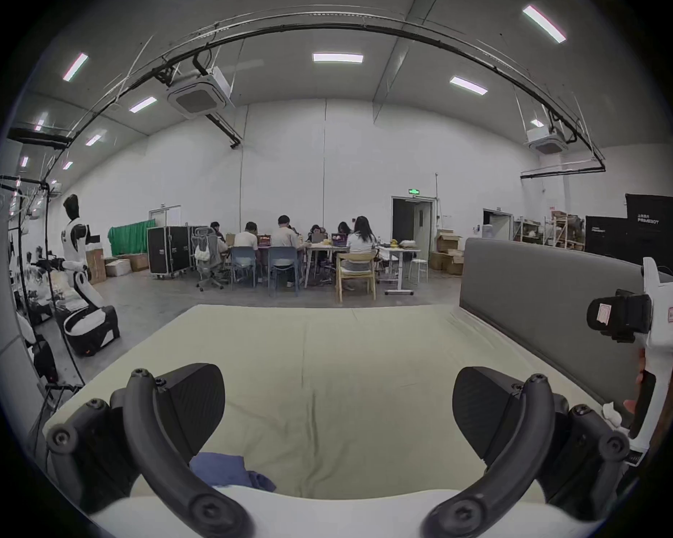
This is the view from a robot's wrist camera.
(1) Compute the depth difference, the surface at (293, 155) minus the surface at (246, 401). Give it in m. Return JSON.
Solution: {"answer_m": 4.93}
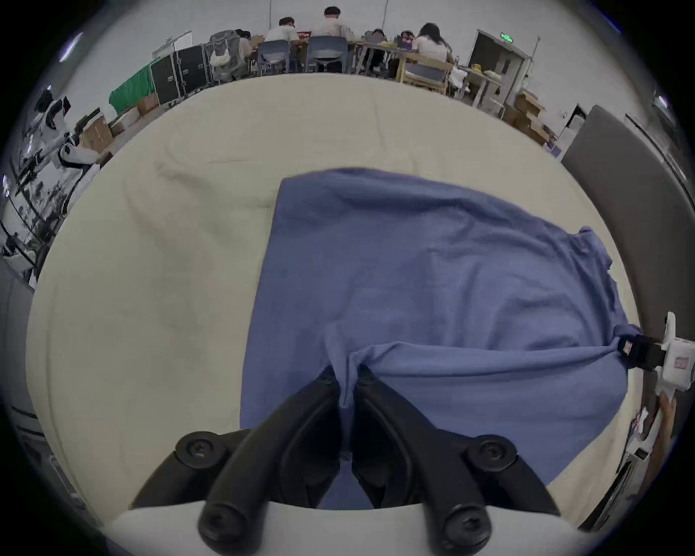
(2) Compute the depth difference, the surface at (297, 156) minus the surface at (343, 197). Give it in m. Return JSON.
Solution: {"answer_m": 0.03}
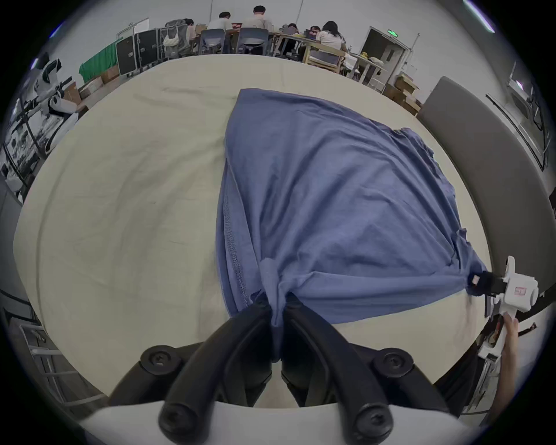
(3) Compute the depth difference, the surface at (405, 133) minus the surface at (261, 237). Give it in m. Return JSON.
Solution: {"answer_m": 0.17}
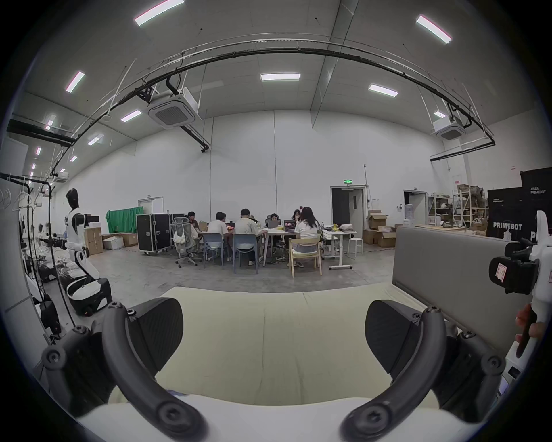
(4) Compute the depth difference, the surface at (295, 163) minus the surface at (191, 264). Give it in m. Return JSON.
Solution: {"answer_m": 2.30}
